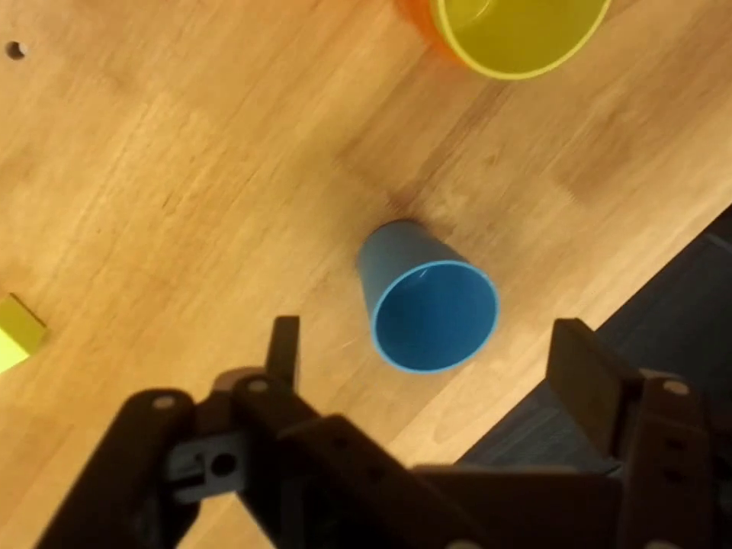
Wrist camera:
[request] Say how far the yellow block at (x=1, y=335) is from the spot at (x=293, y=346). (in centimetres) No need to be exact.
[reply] That's roughly 28 centimetres.
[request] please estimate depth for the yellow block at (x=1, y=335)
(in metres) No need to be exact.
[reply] Looks like 0.33 metres.
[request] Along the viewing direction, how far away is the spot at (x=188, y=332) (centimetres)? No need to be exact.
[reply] Looks like 39 centimetres.
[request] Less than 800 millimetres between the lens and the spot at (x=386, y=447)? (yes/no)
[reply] Yes.
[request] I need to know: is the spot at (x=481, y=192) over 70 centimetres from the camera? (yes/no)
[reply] No.
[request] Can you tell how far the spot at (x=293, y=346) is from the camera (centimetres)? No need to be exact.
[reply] The camera is 14 centimetres from the spot at (x=293, y=346).
